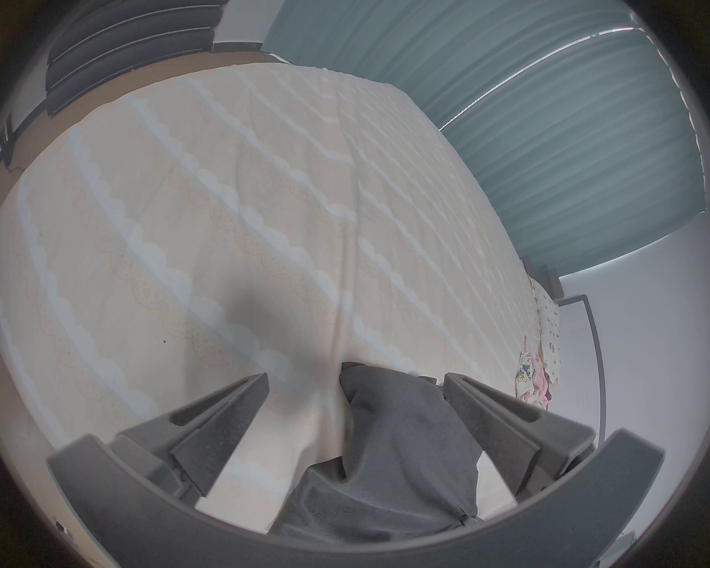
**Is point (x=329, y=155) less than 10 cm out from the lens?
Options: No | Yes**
No

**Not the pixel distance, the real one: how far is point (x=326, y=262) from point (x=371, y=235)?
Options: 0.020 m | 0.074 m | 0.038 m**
0.074 m

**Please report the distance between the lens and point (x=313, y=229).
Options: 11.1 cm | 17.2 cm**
17.2 cm

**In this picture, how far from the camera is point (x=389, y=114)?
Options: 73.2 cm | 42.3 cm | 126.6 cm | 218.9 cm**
42.3 cm

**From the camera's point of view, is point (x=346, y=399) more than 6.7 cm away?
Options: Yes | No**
Yes

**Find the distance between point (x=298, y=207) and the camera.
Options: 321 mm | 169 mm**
169 mm

